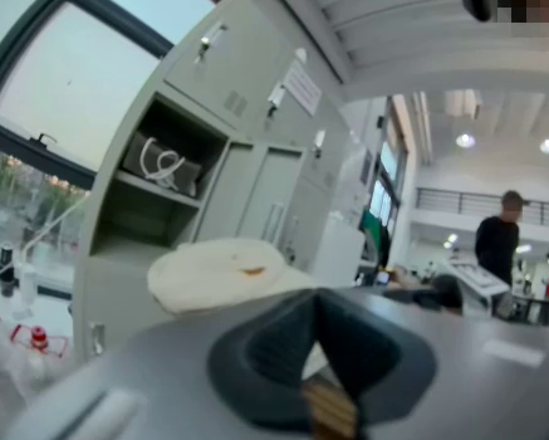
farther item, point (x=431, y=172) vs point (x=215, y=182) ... Point (x=431, y=172).
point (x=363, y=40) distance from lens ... 110.8 centimetres.
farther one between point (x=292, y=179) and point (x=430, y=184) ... Point (x=430, y=184).
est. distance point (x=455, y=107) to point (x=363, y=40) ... 412.9 centimetres.
